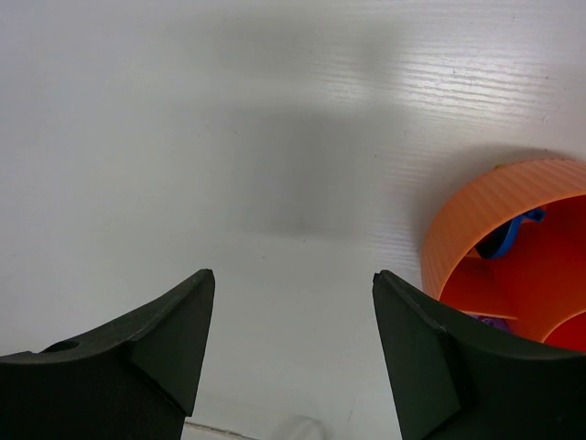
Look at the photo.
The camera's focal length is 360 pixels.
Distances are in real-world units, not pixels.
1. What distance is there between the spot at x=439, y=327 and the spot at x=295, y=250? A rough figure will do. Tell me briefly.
Roughly 225 mm in a straight line.
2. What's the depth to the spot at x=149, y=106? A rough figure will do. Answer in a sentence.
I'd estimate 283 mm.
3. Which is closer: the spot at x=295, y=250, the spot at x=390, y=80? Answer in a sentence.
That would be the spot at x=390, y=80.
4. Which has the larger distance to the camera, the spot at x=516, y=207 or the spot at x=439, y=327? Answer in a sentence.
The spot at x=516, y=207 is the farther one.
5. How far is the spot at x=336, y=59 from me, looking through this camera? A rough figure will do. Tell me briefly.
245 mm.
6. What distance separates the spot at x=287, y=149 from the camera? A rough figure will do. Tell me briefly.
275 mm from the camera.
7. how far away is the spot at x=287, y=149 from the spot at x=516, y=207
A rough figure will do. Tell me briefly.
Somewhere around 161 mm.
